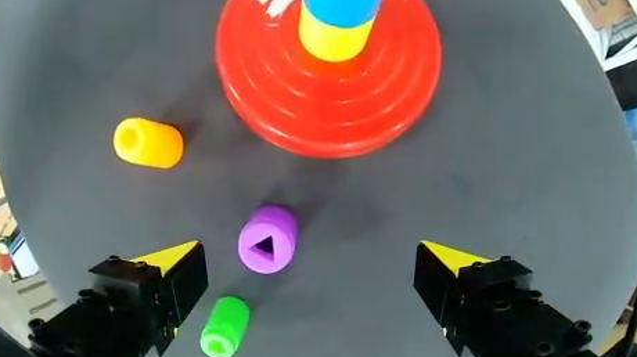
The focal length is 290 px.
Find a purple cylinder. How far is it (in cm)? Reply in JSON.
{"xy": [269, 237], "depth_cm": 15.9}
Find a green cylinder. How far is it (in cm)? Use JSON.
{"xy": [229, 320], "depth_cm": 16.3}
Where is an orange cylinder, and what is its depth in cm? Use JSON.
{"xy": [148, 143], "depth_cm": 15.7}
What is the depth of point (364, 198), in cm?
20.5
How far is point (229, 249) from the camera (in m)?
0.196
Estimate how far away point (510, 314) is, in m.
0.051
